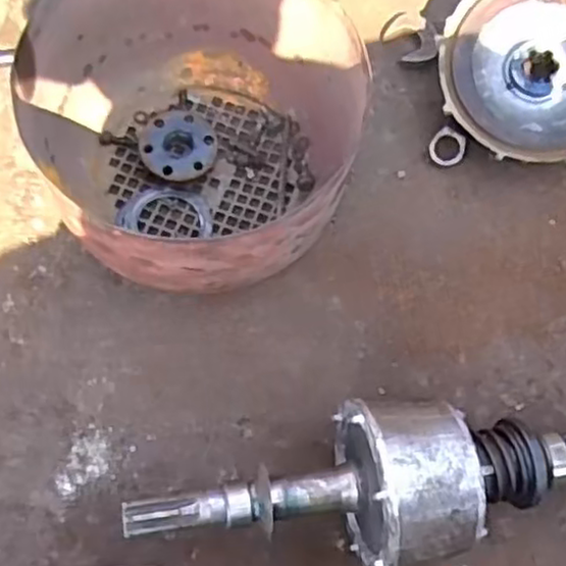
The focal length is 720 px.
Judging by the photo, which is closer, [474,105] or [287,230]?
[287,230]

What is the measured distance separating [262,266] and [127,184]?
14.3cm

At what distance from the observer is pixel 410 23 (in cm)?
57.0

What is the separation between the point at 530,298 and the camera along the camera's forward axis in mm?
519

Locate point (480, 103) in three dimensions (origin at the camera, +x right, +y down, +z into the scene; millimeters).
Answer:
(145, -131, 526)

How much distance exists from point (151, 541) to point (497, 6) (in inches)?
17.45

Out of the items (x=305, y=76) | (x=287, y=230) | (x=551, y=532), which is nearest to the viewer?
(x=287, y=230)

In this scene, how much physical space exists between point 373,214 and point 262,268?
0.123 meters

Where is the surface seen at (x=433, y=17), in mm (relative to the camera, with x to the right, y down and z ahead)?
(121, -213, 575)

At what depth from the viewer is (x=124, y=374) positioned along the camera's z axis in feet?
1.604

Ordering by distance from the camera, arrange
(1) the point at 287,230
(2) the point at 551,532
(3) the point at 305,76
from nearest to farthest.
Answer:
(1) the point at 287,230
(2) the point at 551,532
(3) the point at 305,76

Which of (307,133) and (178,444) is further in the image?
(307,133)

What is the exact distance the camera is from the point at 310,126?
0.543 meters

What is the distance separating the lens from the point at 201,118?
543mm

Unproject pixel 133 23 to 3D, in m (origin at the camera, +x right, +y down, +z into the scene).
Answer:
(-0.106, -0.183, 0.502)

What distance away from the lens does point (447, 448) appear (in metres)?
0.395

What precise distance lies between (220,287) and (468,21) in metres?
0.272

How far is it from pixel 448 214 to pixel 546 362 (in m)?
0.126

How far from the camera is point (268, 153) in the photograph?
54.2 centimetres

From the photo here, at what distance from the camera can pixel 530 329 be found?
0.513m

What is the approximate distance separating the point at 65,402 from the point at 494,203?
340 millimetres

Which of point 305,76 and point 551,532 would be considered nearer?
point 551,532

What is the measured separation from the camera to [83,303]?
1.646ft
